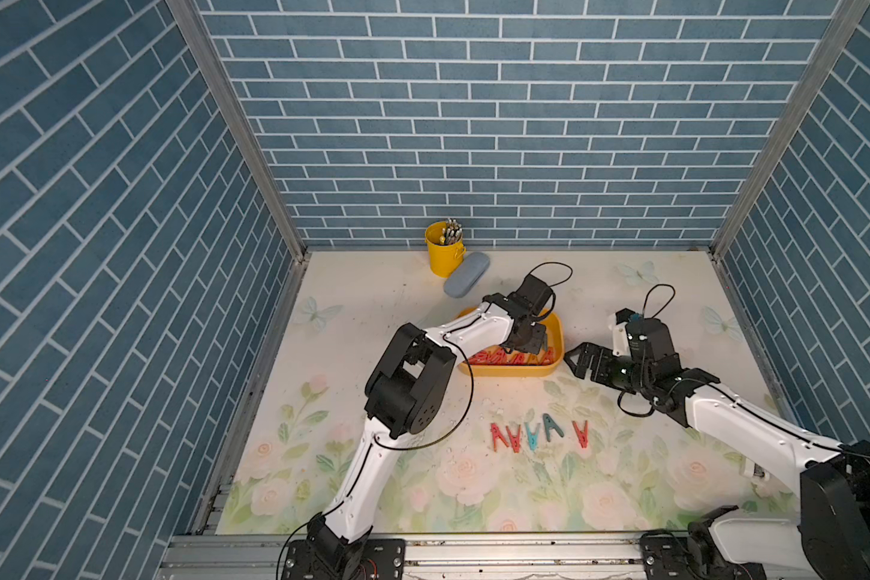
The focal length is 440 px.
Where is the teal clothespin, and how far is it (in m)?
(550, 424), 0.907 m
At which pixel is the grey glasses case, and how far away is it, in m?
(464, 278), 1.138 m
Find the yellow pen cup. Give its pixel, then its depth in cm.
(446, 250), 109.5 cm
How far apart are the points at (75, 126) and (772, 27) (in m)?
1.151
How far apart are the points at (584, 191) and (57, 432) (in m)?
1.055
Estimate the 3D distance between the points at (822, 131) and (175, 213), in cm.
124.6
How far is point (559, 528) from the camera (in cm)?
79.4
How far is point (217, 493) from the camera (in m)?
0.850
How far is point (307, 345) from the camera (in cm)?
105.9
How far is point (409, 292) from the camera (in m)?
1.137
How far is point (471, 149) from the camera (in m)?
1.026
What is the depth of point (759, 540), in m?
0.559
